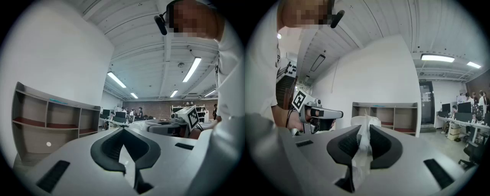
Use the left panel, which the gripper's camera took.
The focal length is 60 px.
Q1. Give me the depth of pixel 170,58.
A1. 114.2 cm

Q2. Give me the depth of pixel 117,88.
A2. 403.1 cm

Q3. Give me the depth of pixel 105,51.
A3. 101.8 cm

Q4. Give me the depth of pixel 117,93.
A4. 460.9 cm

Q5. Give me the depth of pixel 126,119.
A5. 260.8 cm

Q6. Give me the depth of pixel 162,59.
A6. 147.2 cm

